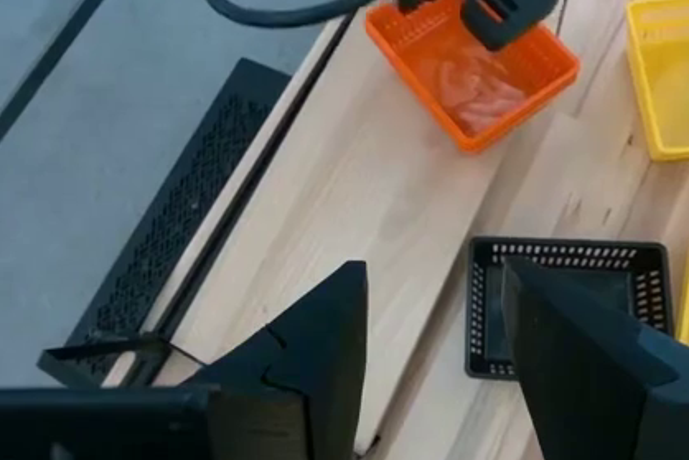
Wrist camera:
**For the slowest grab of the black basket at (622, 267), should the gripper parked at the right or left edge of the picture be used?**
left

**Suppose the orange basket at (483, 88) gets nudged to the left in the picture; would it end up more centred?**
yes

